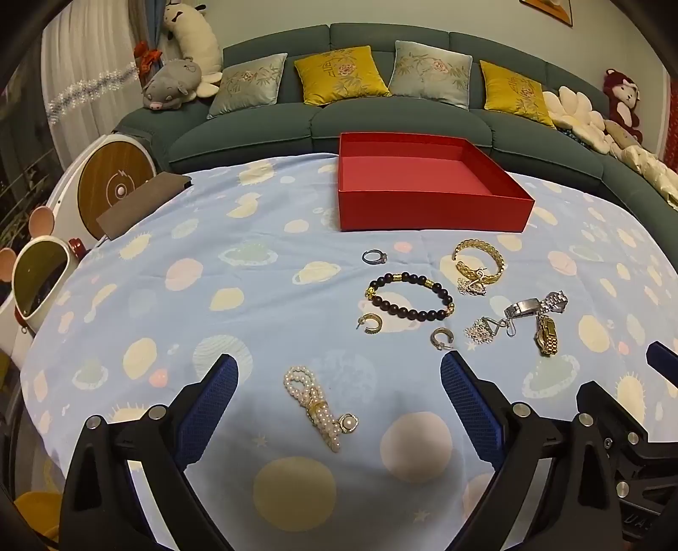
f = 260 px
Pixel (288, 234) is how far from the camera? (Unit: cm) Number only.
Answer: 29.3
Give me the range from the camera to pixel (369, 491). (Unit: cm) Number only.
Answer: 12.0
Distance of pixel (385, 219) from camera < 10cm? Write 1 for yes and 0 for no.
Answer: 0
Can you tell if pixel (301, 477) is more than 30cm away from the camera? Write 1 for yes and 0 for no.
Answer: 0
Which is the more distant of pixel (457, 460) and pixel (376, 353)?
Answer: pixel (376, 353)
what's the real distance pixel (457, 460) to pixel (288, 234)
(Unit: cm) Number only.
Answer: 27.1
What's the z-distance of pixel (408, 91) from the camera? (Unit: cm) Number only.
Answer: 100.5
